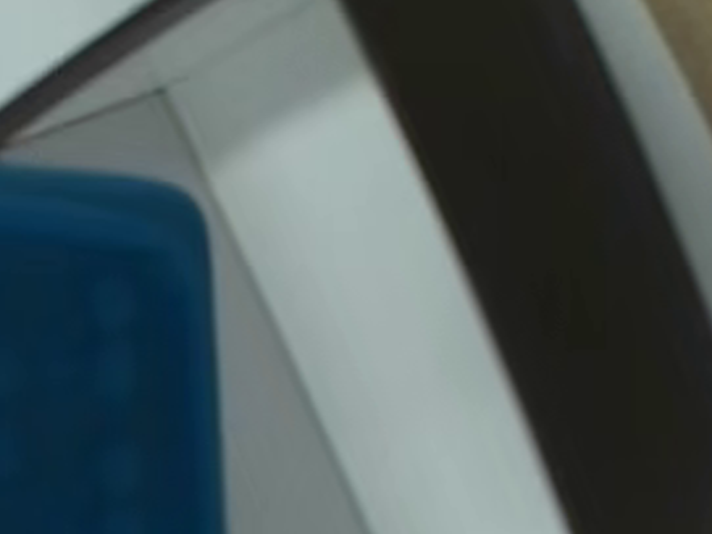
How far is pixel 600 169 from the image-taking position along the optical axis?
284 mm

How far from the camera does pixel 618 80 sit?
300mm

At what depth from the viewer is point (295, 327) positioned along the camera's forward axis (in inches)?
14.45

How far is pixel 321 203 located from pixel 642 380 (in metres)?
0.12

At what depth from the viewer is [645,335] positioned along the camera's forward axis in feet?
0.91

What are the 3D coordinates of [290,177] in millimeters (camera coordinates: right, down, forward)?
(-19, -26, 352)

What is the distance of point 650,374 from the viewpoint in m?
0.28

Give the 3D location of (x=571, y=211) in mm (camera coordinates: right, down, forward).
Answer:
(49, -13, 268)

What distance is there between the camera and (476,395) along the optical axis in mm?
349

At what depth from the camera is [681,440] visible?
0.917 ft

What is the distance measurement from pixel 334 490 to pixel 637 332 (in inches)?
5.18

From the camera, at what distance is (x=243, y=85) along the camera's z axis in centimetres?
34.8

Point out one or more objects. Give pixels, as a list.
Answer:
- box [597,419]
